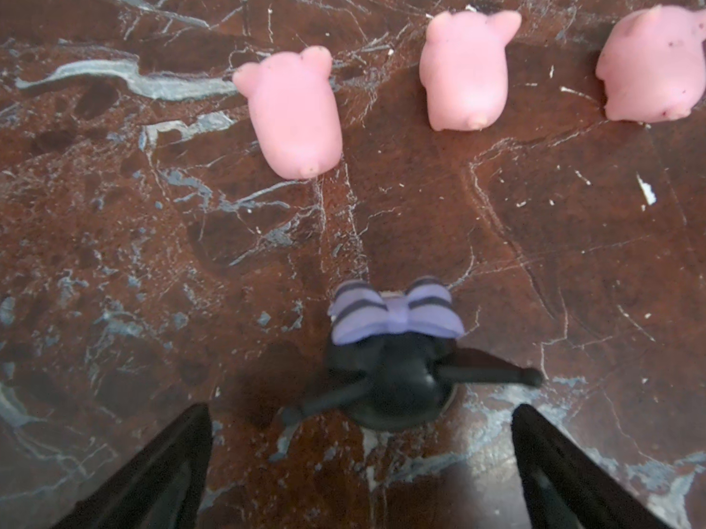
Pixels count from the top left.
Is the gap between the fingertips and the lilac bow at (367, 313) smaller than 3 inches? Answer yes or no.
yes
